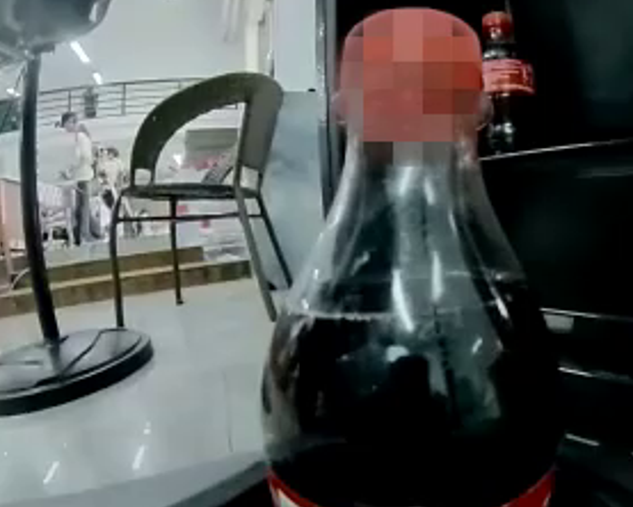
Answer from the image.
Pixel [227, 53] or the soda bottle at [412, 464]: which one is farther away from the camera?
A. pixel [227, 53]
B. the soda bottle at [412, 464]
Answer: A
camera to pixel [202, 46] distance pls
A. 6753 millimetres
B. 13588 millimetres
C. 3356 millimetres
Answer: A
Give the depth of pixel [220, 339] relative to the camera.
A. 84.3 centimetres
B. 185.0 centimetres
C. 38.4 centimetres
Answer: A
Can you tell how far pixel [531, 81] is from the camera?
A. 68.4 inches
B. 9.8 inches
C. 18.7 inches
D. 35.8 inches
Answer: B
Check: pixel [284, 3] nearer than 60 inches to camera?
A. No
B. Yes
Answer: A
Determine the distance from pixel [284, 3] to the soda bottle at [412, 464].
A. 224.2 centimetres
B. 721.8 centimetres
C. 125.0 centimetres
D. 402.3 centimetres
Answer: D
